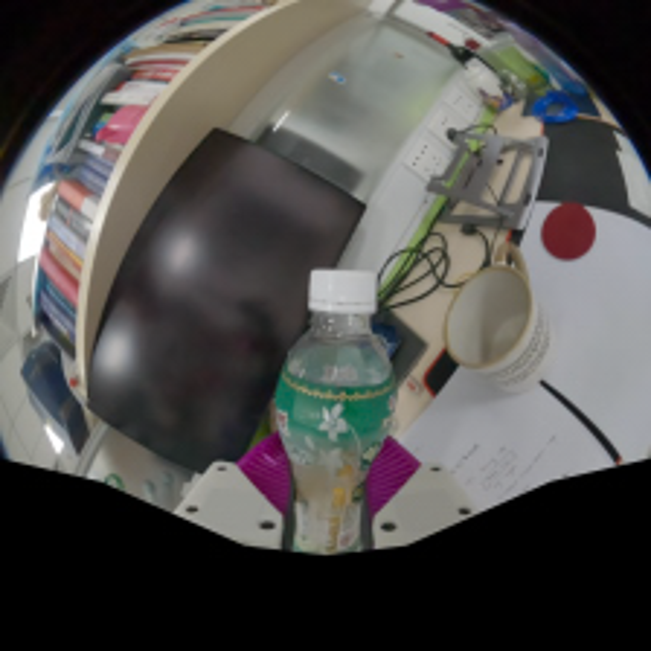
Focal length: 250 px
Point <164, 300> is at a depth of thirty-two centimetres.
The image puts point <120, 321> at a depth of thirty centimetres.
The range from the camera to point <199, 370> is thirty-five centimetres.
